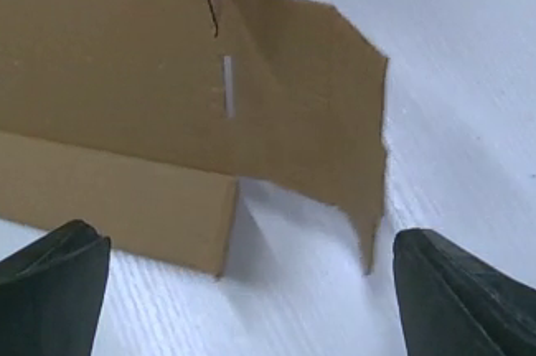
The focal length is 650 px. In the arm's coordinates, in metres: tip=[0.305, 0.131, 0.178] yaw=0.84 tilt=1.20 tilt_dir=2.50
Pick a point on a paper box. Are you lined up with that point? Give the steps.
Paper box: at (28, 2)
Spot straight below the gripper: (330, 310)
Offset right in the image: about -0.127 m
Offset up in the image: about 0.134 m
Image right, in the arm's axes = (cos(yaw), sin(yaw)) = (cos(0.84), sin(0.84)) = (0.667, 0.745)
Image up, in the arm's axes = (-sin(yaw), cos(yaw)) = (-0.745, 0.667)
Move = offset right * image right + offset up * image up = -0.127 * (0.667, 0.745) + 0.134 * (-0.745, 0.667) = (-0.185, -0.005) m
New position = tip + move = (0.305, 0.131) + (-0.185, -0.005) = (0.120, 0.126) m
Length of the move = sqrt((-0.185)^2 + (-0.005)^2) = 0.185 m
Lined up (within 0.02 m)? 0.185 >= 0.02, so no
